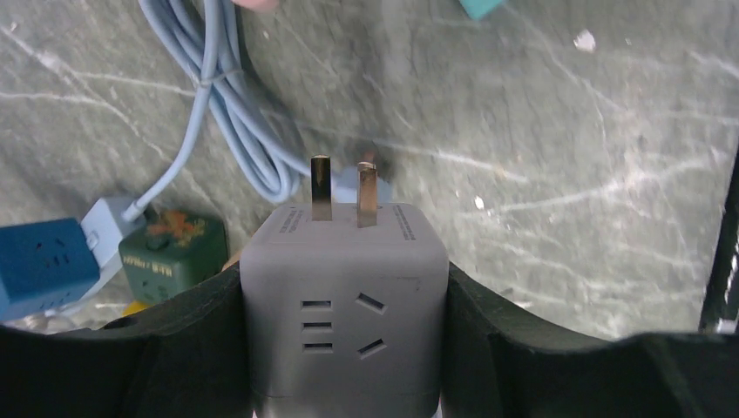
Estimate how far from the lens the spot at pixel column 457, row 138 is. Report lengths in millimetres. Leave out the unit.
232
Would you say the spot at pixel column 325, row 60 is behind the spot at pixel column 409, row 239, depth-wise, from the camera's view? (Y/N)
Y
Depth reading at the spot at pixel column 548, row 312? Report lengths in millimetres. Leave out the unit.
272
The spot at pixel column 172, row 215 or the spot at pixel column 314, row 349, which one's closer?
spot at pixel column 314, row 349
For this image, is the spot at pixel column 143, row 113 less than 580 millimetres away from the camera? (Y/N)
Y
